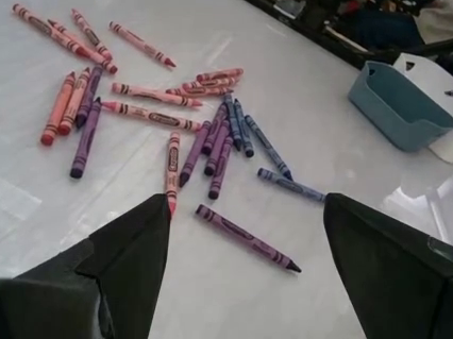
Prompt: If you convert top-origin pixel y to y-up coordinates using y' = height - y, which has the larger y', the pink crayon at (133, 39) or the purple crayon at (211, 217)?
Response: The pink crayon.

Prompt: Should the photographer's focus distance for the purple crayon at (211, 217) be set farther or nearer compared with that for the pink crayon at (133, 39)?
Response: Nearer.

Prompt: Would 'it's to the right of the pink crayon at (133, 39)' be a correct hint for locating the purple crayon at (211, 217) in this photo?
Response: Yes.

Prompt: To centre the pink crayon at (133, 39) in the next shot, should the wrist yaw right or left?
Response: Left.

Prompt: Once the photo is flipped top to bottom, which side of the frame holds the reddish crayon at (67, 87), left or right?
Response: Left.

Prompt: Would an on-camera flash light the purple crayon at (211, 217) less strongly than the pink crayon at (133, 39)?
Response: No.

